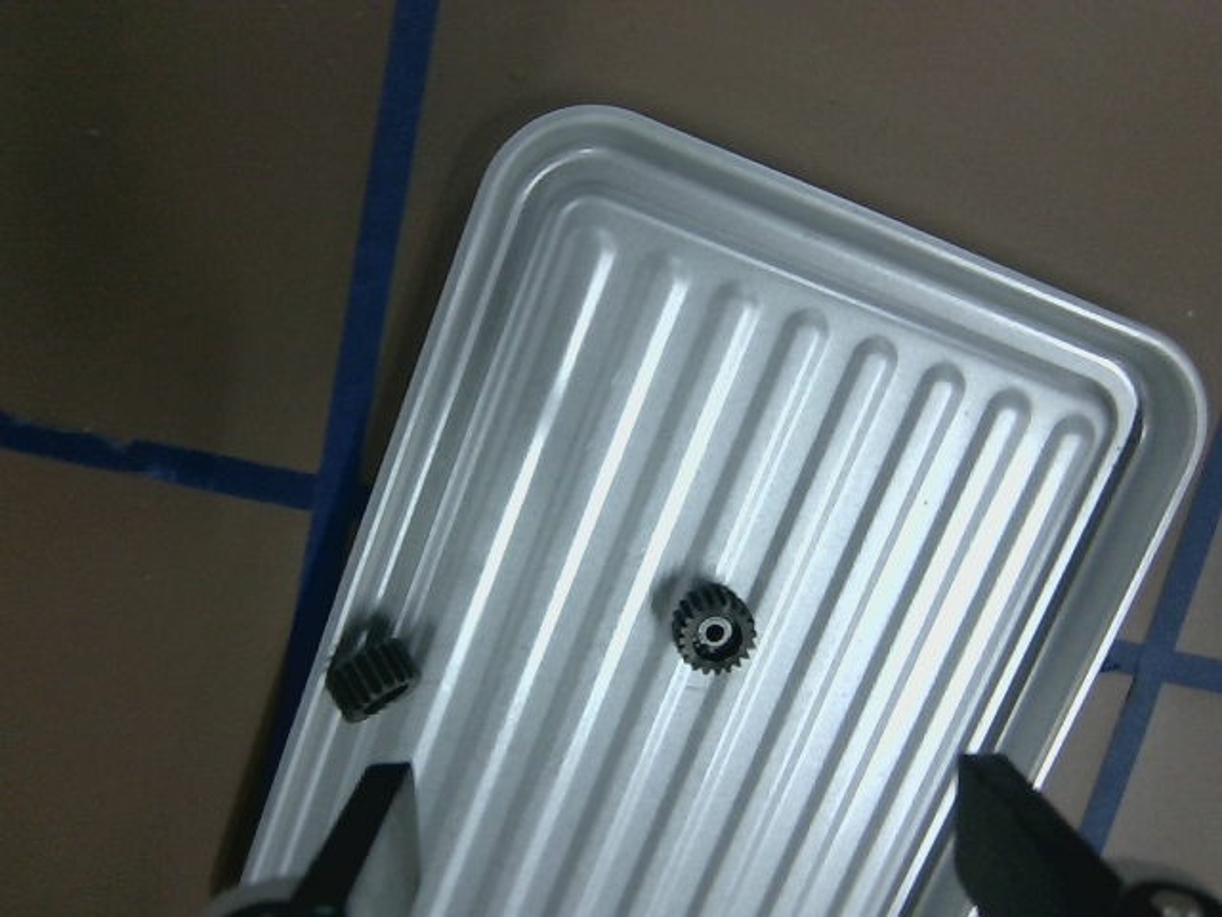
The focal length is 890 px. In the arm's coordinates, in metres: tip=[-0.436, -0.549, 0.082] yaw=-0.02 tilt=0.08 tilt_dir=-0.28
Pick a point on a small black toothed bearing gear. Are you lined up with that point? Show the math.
Small black toothed bearing gear: pixel (715, 625)
Going straight down, the gripper lands at: (635, 631)
Error right in the image ≈ 0.021 m
Error up in the image ≈ 0.002 m
Image right, in the arm's axes = (cos(yaw), sin(yaw)) = (cos(-0.02), sin(-0.02)) = (1.000, -0.020)
Image up, in the arm's axes = (-sin(yaw), cos(yaw)) = (0.020, 1.000)
Move = error right · image right + error up · image up = 0.021 · (1.000, -0.020) + 0.002 · (0.020, 1.000) = (0.021, 0.002) m
Target = tip + move = (-0.436, -0.549) + (0.021, 0.002) = (-0.415, -0.547) m
Distance to move = √(0.021² + 0.002²) = 0.021 m
Lined up (within 0.02 m)? 0.021 ≥ 0.02, so no
